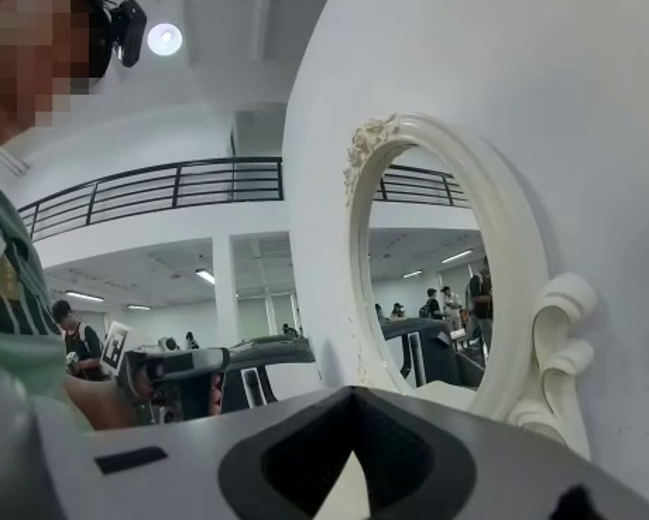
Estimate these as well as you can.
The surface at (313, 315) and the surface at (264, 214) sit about 1814 mm from each other.
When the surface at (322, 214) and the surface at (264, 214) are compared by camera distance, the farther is the surface at (264, 214).
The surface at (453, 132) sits 237 mm from the camera.
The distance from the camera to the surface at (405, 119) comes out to 322 mm.
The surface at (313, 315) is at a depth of 1558 mm.
